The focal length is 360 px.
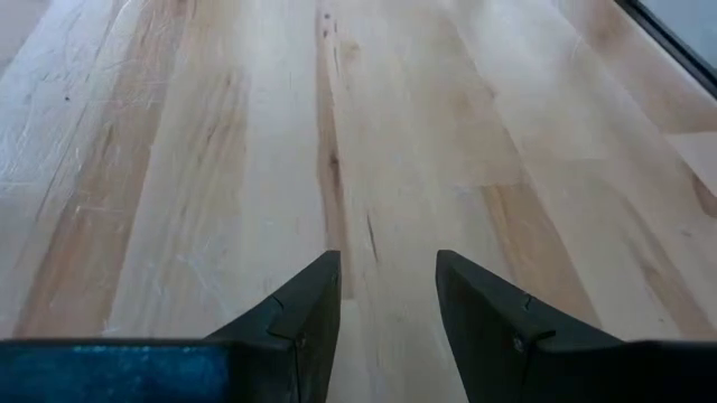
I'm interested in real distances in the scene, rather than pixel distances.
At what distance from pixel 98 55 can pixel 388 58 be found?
170mm

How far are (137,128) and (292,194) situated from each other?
0.291 ft

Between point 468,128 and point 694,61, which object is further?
point 694,61

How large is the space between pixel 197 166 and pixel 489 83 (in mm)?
167

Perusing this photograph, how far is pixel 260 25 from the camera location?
0.235m

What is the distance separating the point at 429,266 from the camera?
144mm

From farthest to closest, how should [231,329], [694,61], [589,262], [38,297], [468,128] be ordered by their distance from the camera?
[694,61], [468,128], [589,262], [38,297], [231,329]

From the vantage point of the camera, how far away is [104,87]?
193 millimetres

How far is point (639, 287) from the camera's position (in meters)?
0.144

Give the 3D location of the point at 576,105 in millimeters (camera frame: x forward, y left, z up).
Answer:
(206, -124, 57)

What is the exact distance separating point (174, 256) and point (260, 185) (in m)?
0.046

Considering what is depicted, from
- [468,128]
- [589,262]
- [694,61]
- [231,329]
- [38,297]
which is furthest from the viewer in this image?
[694,61]

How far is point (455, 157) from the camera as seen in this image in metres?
0.178

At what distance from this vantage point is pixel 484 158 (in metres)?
0.179

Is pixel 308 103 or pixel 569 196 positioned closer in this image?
pixel 569 196

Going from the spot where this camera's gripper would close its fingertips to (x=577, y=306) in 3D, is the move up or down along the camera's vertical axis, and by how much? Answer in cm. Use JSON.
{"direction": "down", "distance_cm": 2.0}

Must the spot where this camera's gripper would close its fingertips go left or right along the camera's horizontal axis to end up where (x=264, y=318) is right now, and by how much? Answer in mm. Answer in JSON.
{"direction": "left", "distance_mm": 27}

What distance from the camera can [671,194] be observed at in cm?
17.3

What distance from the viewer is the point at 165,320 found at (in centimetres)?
12.7

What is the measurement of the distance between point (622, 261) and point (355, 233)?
112 millimetres

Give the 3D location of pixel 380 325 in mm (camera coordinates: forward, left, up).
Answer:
(130, -7, -43)

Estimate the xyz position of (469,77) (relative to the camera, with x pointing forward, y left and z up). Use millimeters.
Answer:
(216, -65, 76)

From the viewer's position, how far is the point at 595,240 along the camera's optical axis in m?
0.156

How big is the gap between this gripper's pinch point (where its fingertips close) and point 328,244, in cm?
4.4

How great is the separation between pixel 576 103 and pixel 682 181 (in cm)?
6.6

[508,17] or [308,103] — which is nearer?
[308,103]

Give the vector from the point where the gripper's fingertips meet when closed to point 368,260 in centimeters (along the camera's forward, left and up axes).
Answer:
(3.5, 0.7, -0.3)
